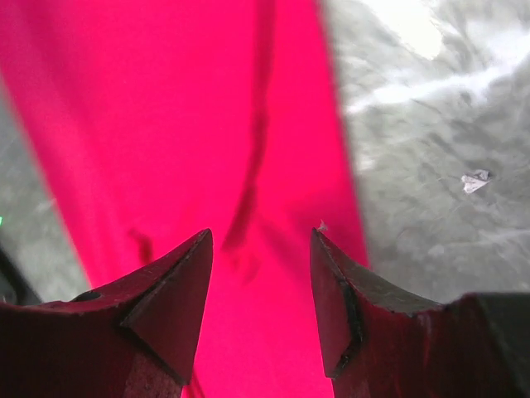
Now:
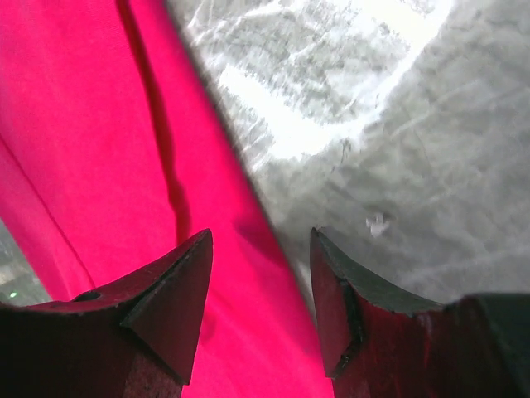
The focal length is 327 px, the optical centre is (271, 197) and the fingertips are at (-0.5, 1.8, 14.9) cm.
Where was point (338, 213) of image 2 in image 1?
[433, 166]
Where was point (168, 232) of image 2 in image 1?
[238, 162]
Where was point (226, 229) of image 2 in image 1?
[299, 170]
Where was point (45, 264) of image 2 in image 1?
[62, 188]
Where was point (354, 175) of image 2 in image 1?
[463, 129]
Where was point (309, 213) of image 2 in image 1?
[401, 163]
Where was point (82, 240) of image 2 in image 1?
[123, 166]
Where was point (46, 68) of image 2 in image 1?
out of view
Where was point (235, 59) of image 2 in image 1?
out of view
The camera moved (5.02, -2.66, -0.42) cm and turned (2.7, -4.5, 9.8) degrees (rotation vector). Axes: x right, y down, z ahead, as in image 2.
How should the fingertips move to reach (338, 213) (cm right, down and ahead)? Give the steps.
Match in image 1: (433, 166)
Lens distortion: small
Without the rotation = (433, 166) rotated by (-2.7, 4.5, -9.8) degrees = (458, 150)
Disparity in x = 458 - 338 = 120 px
Pixels from centre = 458 - 271 = 187 px
Depth = (focal length * move right - pixels from centre * move ahead) / disparity = (327 * 5.02 - 187 * (-0.42)) / 120 = (1641.54 - (-78.54)) / 120 = 1720.08 / 120 = 14.3 cm
Right of the camera = (x - centre x) * depth / focal length = (338 - 271) * 14.3 / 327 = 2.9 cm
Down from the camera = (y - centre y) * depth / focal length = (213 - 197) * 14.3 / 327 = 0.7 cm
Offset = (right, down, depth) - fingertips = (2.9, 0.7, 14.3) - (-0.5, 1.8, 14.9) = (3.4, -1.1, -0.6) cm
Between the fingers? maybe
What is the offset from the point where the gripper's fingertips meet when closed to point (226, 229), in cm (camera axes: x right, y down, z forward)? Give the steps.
Match in image 1: (299, 170)
Lens distortion: small
Without the rotation = (299, 170) rotated by (-2.7, 4.5, -9.8) degrees = (321, 179)
Disparity in x = 321 - 226 = 95 px
Pixels from centre = 321 - 271 = 50 px
Depth = (focal length * move right - pixels from centre * move ahead) / disparity = (327 * 5.02 - 50 * (-0.42)) / 95 = (1641.54 - (-21)) / 95 = 1662.54 / 95 = 17.5 cm
Right of the camera = (x - centre x) * depth / focal length = (226 - 271) * 17.5 / 327 = -2.4 cm
Down from the camera = (y - centre y) * depth / focal length = (229 - 197) * 17.5 / 327 = 1.7 cm
Offset = (right, down, depth) - fingertips = (-2.4, 1.7, 17.5) - (-0.5, 1.8, 14.9) = (-1.9, -0.1, 2.6) cm
Between the fingers? no
